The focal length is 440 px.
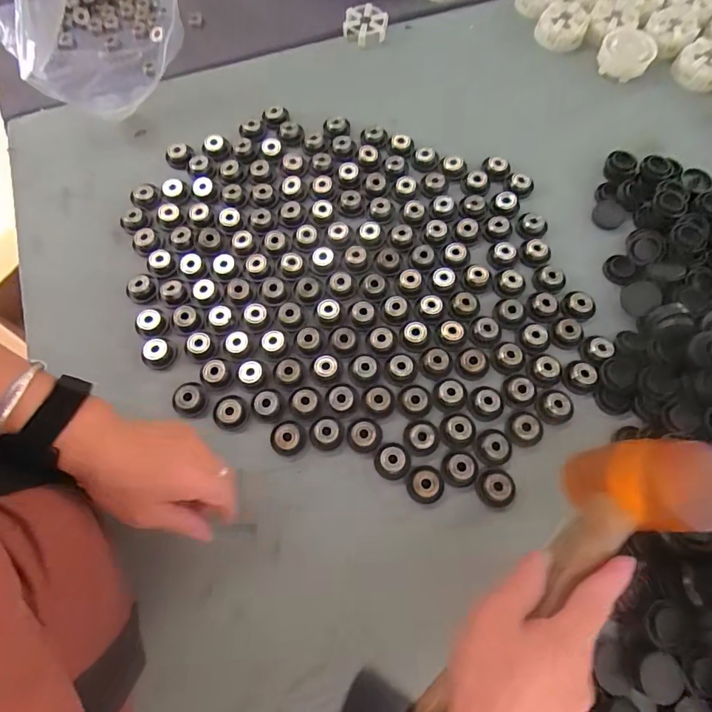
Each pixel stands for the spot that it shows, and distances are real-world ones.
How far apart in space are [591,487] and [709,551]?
0.125 metres

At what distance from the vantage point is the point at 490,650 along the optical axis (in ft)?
0.759

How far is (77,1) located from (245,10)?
230 millimetres

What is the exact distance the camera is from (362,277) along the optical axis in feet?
1.516

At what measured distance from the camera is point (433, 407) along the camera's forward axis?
40.8cm

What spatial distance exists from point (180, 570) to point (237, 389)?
0.157 meters

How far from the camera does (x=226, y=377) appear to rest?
0.424 metres

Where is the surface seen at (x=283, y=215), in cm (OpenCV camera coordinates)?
(-8.0, -15.6, 48.8)

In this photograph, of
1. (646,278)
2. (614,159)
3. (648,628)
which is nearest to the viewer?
(648,628)

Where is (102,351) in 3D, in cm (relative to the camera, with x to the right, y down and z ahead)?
(-24.9, -0.5, 43.3)

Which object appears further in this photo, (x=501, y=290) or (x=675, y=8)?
(x=675, y=8)

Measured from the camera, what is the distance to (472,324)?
1.451 feet

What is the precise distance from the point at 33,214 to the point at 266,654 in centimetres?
52.2

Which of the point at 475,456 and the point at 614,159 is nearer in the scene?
the point at 475,456

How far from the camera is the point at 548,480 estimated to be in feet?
1.246

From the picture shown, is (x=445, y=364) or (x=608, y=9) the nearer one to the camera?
(x=445, y=364)

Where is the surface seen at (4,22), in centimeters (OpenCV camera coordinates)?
(-43.4, -41.2, 54.4)

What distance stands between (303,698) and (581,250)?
48.9 centimetres

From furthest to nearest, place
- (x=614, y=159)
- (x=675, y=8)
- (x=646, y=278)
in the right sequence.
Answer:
(x=675, y=8) > (x=614, y=159) > (x=646, y=278)

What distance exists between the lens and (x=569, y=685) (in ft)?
0.731

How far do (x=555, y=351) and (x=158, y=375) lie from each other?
38.9cm

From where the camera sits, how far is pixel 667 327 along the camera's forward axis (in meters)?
0.411

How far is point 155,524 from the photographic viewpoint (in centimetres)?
31.5
